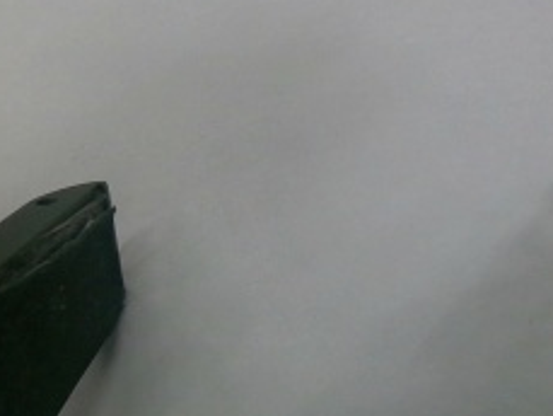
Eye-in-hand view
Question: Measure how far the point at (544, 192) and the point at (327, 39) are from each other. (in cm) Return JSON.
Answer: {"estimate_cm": 6.0}

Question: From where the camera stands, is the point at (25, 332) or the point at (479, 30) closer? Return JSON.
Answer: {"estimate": "point at (25, 332)"}

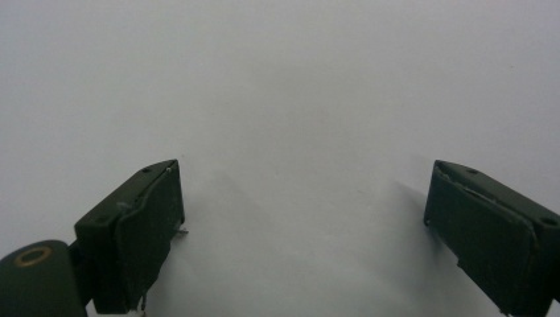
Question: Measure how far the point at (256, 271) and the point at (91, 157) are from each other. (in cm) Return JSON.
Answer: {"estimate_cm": 8.3}

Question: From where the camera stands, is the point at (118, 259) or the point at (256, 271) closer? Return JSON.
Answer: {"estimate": "point at (118, 259)"}

